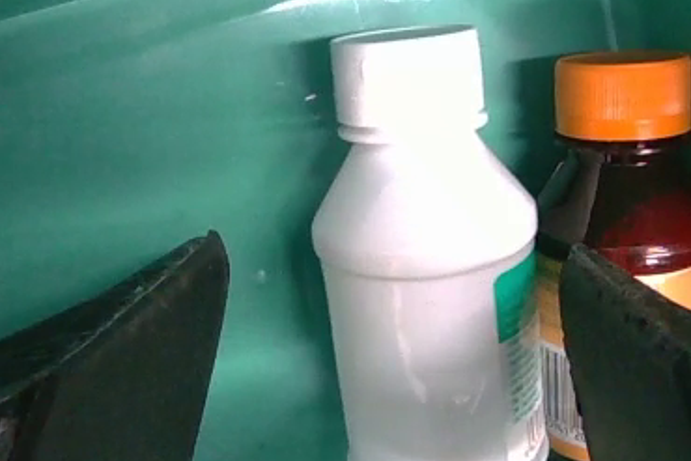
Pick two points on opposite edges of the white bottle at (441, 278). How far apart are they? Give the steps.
Physical size ≈ 4.0 cm
Endpoints: (328, 284), (531, 275)
Apparent size = √((531 - 328)² + (284 - 275)²) = 203 px
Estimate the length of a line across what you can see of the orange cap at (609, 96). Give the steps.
Physical size ≈ 2.7 cm
Endpoints: (555, 96), (690, 96)
Apparent size = 690 - 555 = 135 px
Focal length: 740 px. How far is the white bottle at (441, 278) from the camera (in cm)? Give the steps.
Depth = focal length · physical size / apparent size = 740 · 4.0 / 203 = 14.6 cm
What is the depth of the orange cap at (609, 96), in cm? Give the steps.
Depth = focal length · physical size / apparent size = 740 · 2.7 / 135 = 14.8 cm
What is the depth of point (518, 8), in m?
0.171
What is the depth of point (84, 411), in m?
0.087
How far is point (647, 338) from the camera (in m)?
0.097
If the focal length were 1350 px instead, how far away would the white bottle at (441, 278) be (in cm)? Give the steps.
Depth = focal length · physical size / apparent size = 1350 · 4.0 / 203 = 26.6 cm
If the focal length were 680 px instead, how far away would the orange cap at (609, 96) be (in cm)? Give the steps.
Depth = focal length · physical size / apparent size = 680 · 2.7 / 135 = 13.6 cm
